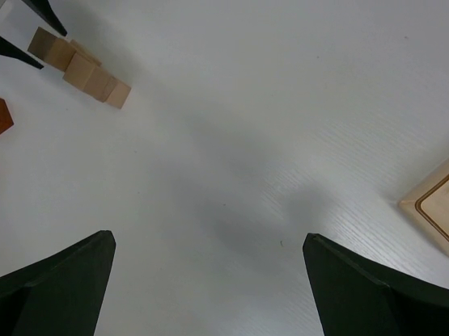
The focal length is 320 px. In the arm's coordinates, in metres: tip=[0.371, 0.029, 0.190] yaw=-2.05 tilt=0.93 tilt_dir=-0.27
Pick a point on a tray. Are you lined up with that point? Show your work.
Tray: pixel (441, 206)
Where the gripper would land if lowered straight down: (257, 225)
Error right in the image ≈ 0.175 m
Error up in the image ≈ 0.019 m
Image right, in the arm's axes = (cos(yaw), sin(yaw)) = (cos(-2.05), sin(-2.05)) = (-0.461, -0.887)
Image up, in the arm's axes = (-sin(yaw), cos(yaw)) = (0.887, -0.461)
Move = error right · image right + error up · image up = 0.175 · (-0.461, -0.887) + 0.019 · (0.887, -0.461) = (-0.064, -0.164) m
Target = tip + move = (0.371, 0.029) + (-0.064, -0.164) = (0.307, -0.135) m
Distance to move = √((-0.064)² + (-0.164)²) = 0.176 m
Lined up (within 0.02 m)? 0.176 ≥ 0.02, so no
